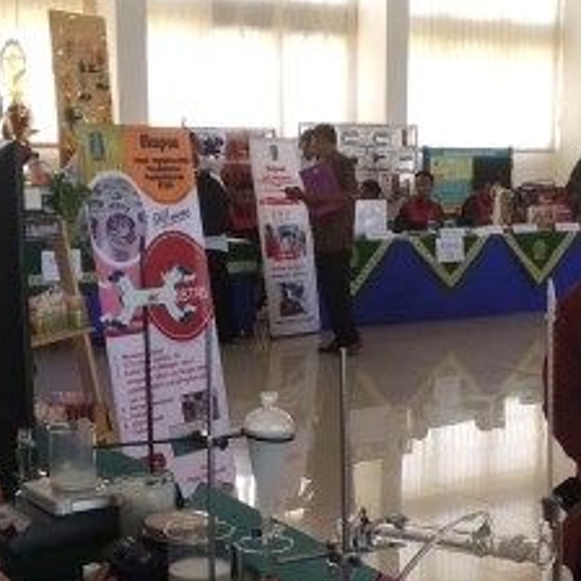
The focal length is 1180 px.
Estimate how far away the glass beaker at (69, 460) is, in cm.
230.7
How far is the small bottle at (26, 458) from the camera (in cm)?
233.9
